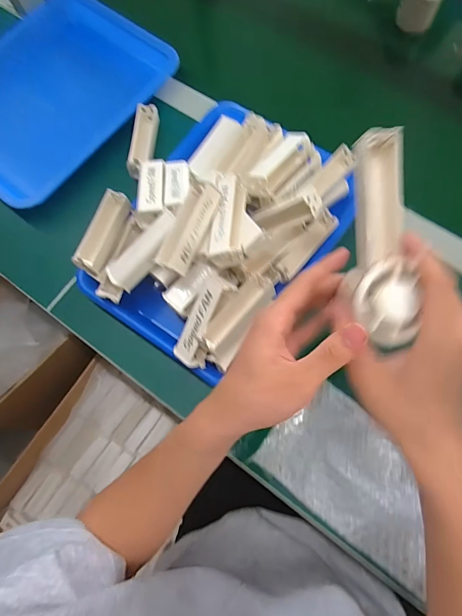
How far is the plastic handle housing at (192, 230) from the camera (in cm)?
38.8
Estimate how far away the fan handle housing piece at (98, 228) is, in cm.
45.4
